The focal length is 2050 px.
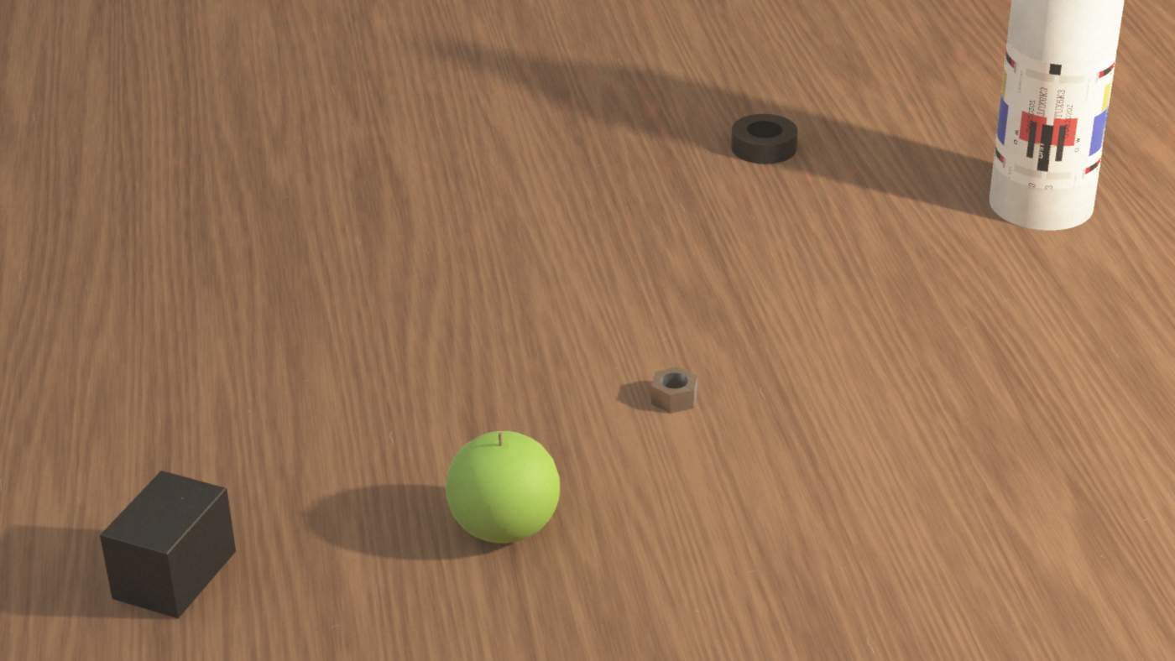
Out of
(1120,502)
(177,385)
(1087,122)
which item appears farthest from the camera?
(1087,122)

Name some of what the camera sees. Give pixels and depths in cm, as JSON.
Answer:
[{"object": "nut", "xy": [674, 389], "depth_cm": 151.3}]

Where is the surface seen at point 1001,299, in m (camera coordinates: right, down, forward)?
(0.331, -0.025, 1.637)

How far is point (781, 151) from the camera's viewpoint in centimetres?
181.8

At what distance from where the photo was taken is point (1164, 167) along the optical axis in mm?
1808

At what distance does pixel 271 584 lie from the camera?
1366 millimetres

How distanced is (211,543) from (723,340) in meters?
0.449

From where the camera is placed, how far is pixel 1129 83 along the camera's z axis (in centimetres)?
193.9

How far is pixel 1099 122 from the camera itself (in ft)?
5.513

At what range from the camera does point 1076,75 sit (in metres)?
1.641

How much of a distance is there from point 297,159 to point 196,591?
23.08 inches

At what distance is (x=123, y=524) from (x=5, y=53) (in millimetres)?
847

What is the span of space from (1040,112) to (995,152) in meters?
0.074

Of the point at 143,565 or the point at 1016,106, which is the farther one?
the point at 1016,106

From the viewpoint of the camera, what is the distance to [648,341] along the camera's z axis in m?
1.595

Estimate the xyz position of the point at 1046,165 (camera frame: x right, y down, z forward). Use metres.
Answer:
(0.379, -0.136, 1.689)

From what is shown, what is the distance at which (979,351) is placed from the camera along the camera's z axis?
1578 millimetres

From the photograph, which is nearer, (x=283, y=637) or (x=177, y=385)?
(x=283, y=637)
